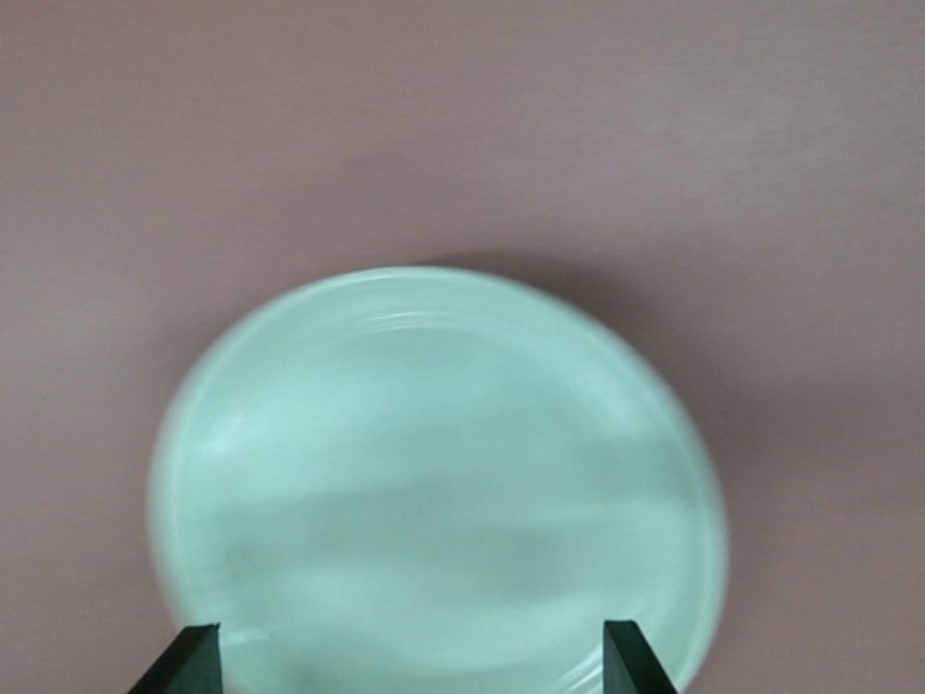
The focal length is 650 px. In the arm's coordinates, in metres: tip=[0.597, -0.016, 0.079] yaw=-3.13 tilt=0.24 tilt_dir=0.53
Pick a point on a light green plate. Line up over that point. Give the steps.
Light green plate: at (423, 473)
Where the gripper would land: (466, 510)
Offset right in the image: about -0.016 m
Offset up in the image: about 0.013 m
Image right, in the arm's axes = (cos(yaw), sin(yaw)) = (cos(-3.13), sin(-3.13)) = (-1.000, -0.012)
Image up, in the arm's axes = (-sin(yaw), cos(yaw)) = (0.012, -1.000)
Move = offset right * image right + offset up * image up = -0.016 * (-1.000, -0.012) + 0.013 * (0.012, -1.000) = (0.016, -0.013) m
Goal = tip + move = (0.597, -0.016) + (0.016, -0.013) = (0.613, -0.029) m
Distance to move = sqrt(0.016^2 + (-0.013)^2) = 0.021 m
Lined up to begin with (within 0.02 m)? 0.021 >= 0.02, so no
